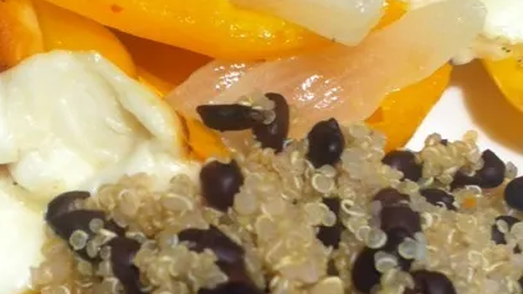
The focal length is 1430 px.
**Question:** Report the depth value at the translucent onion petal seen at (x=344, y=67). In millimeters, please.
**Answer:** 265 millimeters

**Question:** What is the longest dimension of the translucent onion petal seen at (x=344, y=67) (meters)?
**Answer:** 0.058 meters

